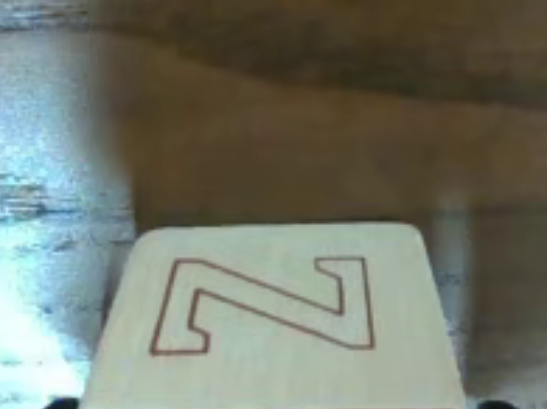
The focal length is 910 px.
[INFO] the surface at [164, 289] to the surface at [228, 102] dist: 0.8in
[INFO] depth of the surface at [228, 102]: 3.6in
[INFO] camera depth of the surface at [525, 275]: 3.9in
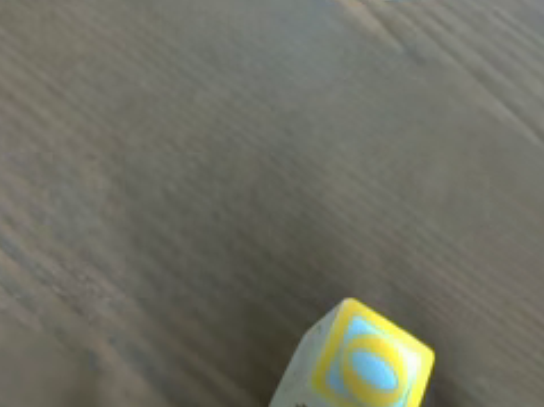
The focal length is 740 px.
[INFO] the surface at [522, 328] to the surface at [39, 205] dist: 6.6in
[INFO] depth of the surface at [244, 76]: 10.7in
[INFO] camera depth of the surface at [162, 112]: 9.9in
